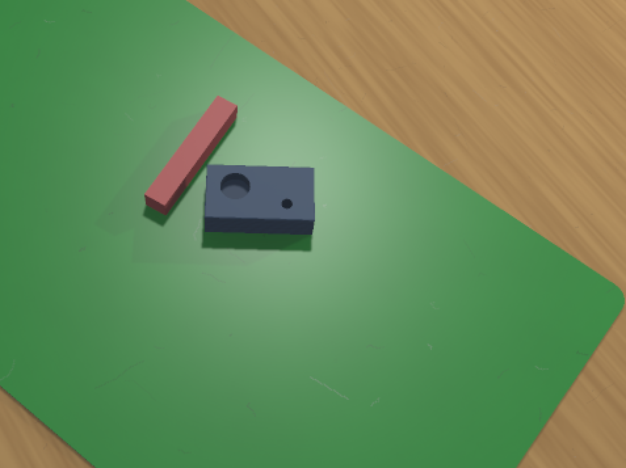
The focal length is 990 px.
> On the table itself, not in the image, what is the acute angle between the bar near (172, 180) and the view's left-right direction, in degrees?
61°
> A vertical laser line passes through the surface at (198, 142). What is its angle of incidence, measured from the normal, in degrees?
1°
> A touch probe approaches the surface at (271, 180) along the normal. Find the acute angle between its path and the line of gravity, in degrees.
0°
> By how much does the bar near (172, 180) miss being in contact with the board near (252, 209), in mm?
8 millimeters
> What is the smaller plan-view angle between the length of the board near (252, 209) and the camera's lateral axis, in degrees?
0°
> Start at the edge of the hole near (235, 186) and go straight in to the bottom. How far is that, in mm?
8 millimeters
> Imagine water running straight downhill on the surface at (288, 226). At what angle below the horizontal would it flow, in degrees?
89°
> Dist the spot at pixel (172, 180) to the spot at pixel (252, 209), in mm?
54 millimeters
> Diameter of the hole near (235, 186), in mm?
18 millimeters
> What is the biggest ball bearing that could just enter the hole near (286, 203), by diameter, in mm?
7 millimeters
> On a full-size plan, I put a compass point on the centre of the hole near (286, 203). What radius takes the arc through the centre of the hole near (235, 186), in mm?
33 millimeters
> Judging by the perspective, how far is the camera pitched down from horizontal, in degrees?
63°
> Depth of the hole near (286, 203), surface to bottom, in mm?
11 millimeters
